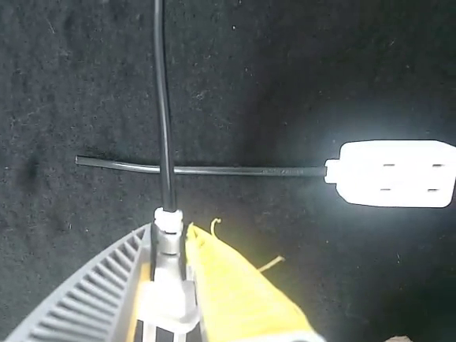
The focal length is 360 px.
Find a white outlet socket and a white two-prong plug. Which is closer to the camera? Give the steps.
White outlet socket: at (393, 174), depth ≈ 18.3 cm
White two-prong plug: at (166, 301), depth ≈ 12.9 cm
Compare the depths: 12.9 < 18.3
Closer: white two-prong plug
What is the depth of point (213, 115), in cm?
18.8
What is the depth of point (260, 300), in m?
0.095
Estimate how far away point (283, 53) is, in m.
0.176
